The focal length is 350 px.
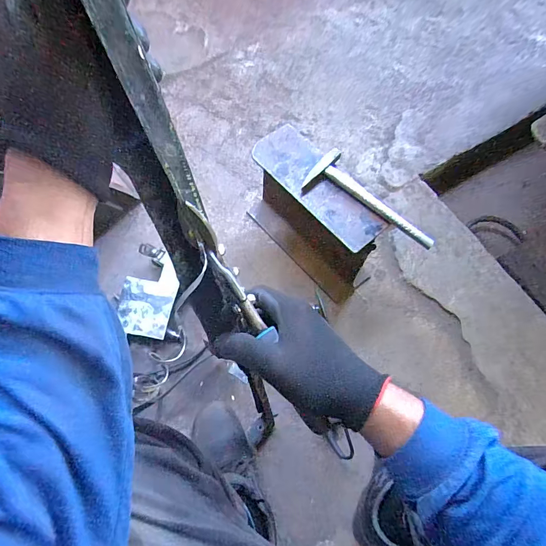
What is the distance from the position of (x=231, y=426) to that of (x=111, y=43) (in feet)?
2.203

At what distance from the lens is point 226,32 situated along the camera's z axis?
49.72 inches

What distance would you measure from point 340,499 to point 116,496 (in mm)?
597

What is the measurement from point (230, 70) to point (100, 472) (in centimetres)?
125.2

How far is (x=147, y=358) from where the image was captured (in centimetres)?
80.4

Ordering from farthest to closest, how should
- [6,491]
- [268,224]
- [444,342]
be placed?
[268,224] → [444,342] → [6,491]

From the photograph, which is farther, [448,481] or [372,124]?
[372,124]

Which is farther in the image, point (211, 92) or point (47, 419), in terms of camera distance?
point (211, 92)

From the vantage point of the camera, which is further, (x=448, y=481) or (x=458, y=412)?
(x=458, y=412)

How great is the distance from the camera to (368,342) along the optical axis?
2.828 ft

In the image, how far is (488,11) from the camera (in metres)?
1.316

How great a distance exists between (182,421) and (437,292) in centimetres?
68.3

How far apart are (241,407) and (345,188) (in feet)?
1.677

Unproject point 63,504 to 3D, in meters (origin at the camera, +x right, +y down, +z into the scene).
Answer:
(-0.137, 0.151, 0.231)

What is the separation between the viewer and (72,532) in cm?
23.3

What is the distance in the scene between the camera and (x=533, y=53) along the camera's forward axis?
121.9 centimetres

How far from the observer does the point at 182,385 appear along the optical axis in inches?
31.01

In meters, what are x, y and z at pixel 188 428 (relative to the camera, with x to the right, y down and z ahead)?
(-0.182, 0.333, 0.759)

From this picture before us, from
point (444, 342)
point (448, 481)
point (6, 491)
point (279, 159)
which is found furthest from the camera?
point (444, 342)

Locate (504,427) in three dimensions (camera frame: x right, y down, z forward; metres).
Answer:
(0.504, 0.336, 0.768)

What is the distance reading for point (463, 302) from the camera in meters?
0.872

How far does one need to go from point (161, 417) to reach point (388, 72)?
125.3 cm

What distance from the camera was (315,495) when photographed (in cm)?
72.2
